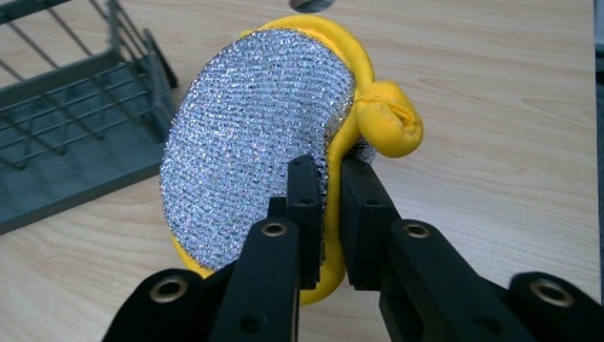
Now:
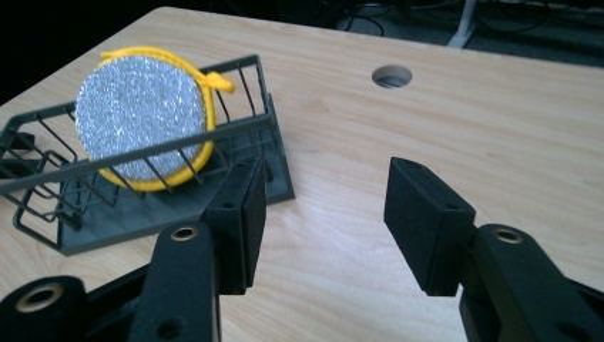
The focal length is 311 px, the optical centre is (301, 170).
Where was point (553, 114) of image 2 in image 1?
[492, 26]
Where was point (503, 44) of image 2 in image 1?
out of view
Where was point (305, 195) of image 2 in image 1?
hidden
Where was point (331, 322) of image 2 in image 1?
hidden
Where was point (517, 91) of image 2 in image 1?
[454, 3]
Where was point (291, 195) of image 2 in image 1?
hidden
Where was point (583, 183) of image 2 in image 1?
[522, 101]
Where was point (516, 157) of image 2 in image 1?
[451, 80]
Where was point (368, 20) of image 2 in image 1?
out of view
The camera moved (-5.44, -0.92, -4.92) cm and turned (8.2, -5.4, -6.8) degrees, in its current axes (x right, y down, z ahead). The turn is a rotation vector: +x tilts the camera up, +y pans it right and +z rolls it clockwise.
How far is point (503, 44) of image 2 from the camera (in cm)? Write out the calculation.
Match in image 1: out of view, so can't triangulate
Depth by eye ≈ 143.1 cm
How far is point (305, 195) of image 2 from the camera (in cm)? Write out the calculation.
Match in image 1: hidden, so can't triangulate
Depth by eye ≈ 30.0 cm
